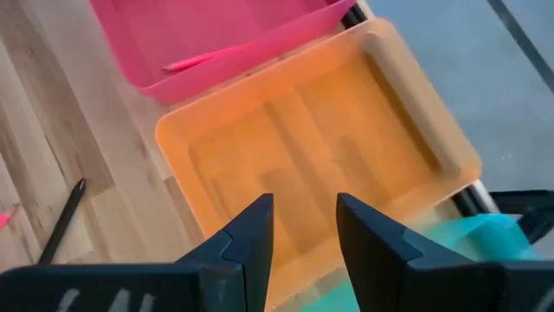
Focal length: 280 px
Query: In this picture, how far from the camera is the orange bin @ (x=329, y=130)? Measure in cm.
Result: Its depth is about 32.6 centimetres.
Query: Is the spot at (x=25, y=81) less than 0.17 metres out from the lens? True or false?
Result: false
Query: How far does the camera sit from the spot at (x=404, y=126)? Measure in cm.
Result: Roughly 33.3 centimetres from the viewpoint.
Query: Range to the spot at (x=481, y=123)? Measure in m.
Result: Around 1.249 metres.
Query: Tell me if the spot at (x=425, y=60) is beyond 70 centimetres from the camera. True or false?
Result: true
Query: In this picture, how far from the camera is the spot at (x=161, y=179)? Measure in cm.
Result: Roughly 30.1 centimetres from the viewpoint.
